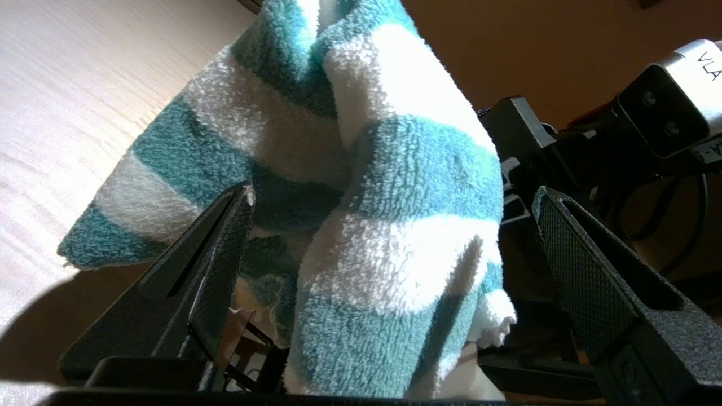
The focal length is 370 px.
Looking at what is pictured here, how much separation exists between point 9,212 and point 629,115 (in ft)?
1.279

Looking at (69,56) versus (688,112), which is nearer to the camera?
(688,112)

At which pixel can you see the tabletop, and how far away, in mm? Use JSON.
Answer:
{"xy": [68, 84], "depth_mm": 313}

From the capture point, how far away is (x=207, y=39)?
0.501 meters

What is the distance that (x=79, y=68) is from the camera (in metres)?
0.328

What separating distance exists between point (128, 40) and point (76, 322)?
30.3 cm

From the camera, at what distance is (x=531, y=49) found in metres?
0.679

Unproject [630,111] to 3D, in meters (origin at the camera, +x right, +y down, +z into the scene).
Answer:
(0.151, -0.055, 0.206)

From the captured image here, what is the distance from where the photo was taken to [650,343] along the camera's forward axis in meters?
0.068

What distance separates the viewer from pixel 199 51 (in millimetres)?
474

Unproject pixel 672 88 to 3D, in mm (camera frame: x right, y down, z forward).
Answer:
(152, -59, 179)

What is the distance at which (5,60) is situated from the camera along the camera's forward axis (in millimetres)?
283

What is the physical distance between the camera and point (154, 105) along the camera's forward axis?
375mm

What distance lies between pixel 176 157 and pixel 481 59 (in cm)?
70.5

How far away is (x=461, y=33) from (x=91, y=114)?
62.4 centimetres

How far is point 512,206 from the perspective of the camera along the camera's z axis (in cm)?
23.4

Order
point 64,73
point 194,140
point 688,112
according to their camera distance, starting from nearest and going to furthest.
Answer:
point 194,140, point 688,112, point 64,73

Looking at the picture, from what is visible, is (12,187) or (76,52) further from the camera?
(76,52)
